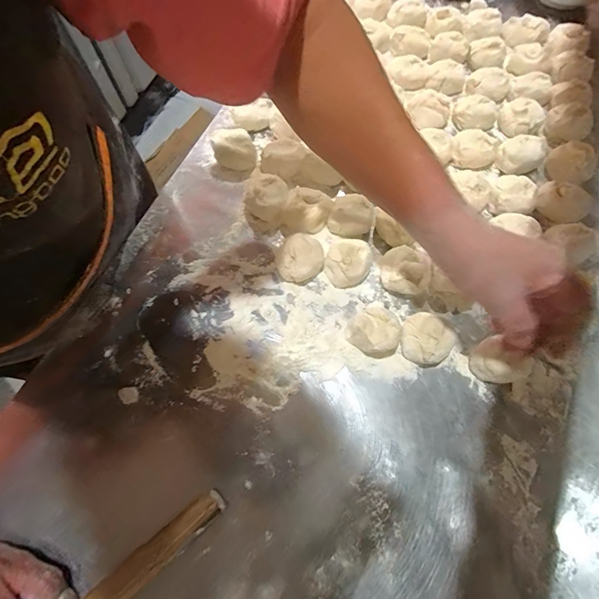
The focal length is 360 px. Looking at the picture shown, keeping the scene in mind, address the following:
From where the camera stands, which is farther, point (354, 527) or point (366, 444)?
point (366, 444)

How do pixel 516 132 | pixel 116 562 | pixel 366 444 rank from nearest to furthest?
pixel 116 562
pixel 366 444
pixel 516 132

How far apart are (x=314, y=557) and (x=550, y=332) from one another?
0.866ft

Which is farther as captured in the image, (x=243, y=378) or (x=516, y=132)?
(x=516, y=132)

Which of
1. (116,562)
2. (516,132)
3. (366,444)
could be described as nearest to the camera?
(116,562)

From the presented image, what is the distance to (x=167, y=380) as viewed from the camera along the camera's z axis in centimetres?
36.1

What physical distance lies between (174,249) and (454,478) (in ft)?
1.218

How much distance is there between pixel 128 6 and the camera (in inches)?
6.13

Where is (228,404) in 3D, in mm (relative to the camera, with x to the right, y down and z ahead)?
(-70, 103, 354)

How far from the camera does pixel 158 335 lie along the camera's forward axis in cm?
37.8

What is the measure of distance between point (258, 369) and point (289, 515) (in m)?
0.133

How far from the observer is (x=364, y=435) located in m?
0.345

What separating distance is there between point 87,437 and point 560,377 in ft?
1.520

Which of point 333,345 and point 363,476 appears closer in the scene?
point 363,476

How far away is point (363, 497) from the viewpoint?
32.1 centimetres

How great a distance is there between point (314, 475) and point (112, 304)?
275 mm

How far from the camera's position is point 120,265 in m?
0.409

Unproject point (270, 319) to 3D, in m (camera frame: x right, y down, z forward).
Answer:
(-0.031, 0.021, 0.387)

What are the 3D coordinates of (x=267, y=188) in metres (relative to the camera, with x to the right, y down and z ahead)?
(-0.037, -0.126, 0.409)

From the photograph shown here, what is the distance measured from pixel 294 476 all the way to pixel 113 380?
7.95 inches

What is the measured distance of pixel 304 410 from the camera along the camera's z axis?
13.89 inches

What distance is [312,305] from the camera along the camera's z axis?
1.293 feet

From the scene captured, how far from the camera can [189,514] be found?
0.294 meters
